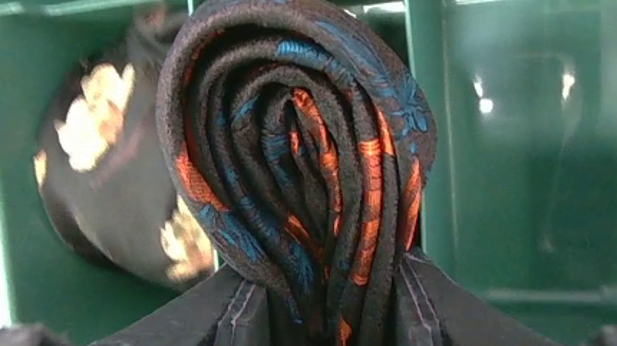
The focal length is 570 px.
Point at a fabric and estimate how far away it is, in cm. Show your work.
Position in the image: (297, 137)
Opposite edges: (231, 265), (433, 159)
Size in pixels = sqrt((433 - 231)^2 + (265 - 159)^2) = 228 px
Real size ≈ 4.1 cm
Depth = focal length * real size / size in pixels = 570 * 4.1 / 228 = 10.2 cm
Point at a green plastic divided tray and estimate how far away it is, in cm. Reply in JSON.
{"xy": [603, 66], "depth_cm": 17.9}
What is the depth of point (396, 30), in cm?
19.1
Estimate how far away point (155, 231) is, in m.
0.164
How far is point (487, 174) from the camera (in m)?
0.193
